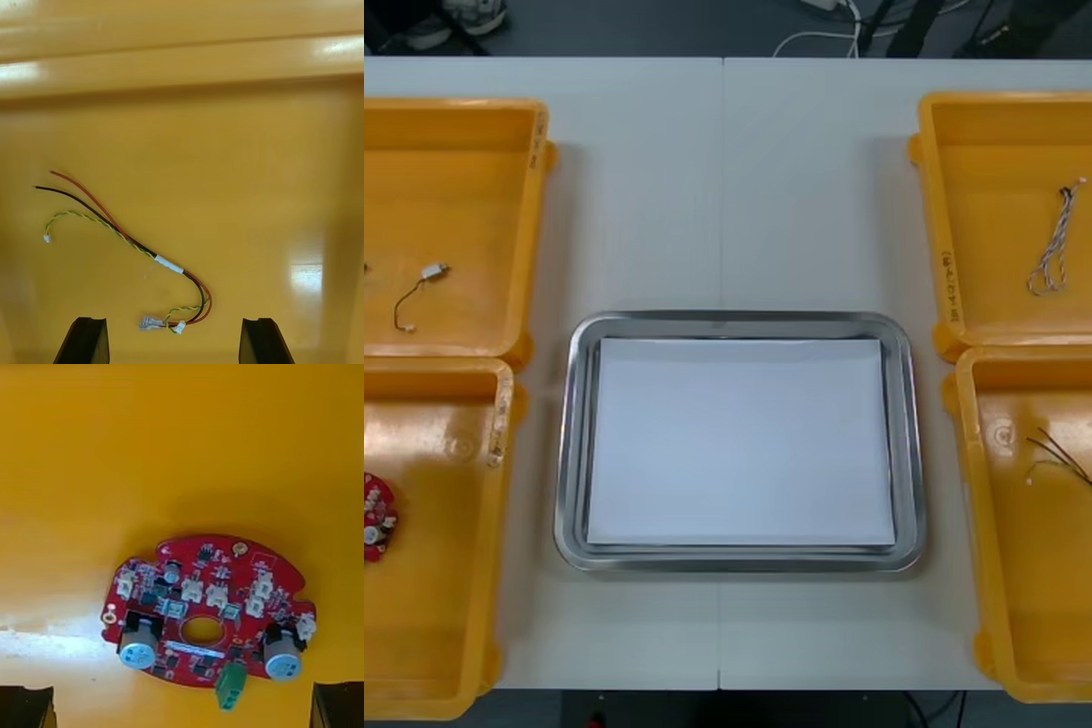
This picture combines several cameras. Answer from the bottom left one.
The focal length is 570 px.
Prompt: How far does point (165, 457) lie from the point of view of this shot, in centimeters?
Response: 23.4 cm.

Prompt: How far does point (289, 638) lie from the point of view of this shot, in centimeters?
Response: 25.9 cm.

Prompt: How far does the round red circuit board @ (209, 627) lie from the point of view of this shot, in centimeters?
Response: 27.1 cm.

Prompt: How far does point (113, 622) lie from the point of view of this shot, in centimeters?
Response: 26.5 cm.

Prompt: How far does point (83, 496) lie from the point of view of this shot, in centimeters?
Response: 24.3 cm.

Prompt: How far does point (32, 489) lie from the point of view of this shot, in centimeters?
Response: 24.1 cm.

